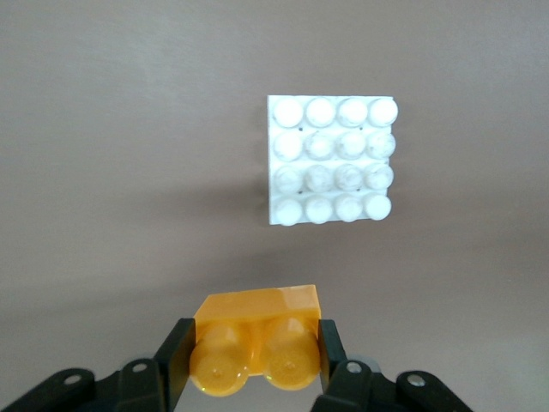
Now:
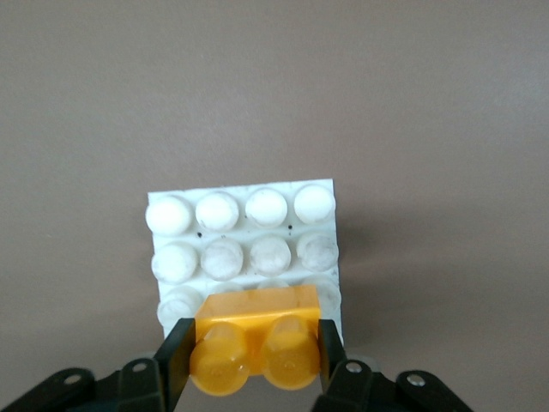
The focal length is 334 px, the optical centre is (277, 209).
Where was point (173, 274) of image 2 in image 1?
[291, 152]
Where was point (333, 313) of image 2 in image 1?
[386, 187]
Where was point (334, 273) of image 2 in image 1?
[387, 162]
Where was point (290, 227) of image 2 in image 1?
[361, 128]
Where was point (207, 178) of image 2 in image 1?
[309, 88]
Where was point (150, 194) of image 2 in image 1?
[270, 96]
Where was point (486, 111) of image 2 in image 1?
[495, 57]
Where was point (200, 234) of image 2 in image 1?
[301, 128]
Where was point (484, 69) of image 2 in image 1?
[499, 26]
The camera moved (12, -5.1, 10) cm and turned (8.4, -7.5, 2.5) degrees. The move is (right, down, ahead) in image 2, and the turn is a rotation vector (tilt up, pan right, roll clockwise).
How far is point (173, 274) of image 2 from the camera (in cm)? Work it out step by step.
Match in image 1: (291, 152)
Lens distortion: small
Without the rotation = (291, 152) rotated by (-8.4, 7.5, -2.5) degrees = (333, 200)
Parallax in x = 333 − 173 = 160 px
Pixels from centre = 333 − 277 = 56 px
Depth = (focal length × move right − pixels from centre × move ahead) / parallax = (334 × 12 − 56 × 10) / 160 = (4008 − 560) / 160 = 3448 / 160 = 21.6 cm
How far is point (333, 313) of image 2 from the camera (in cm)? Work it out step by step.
Match in image 1: (386, 187)
Lens distortion: small
Without the rotation = (386, 187) rotated by (-8.4, 7.5, -2.5) degrees = (437, 230)
Parallax in x = 437 − 333 = 104 px
Pixels from centre = 437 − 277 = 160 px
Depth = (focal length × move right − pixels from centre × move ahead) / parallax = (334 × 12 − 160 × 10) / 104 = (4008 − 1600) / 104 = 2408 / 104 = 23.2 cm
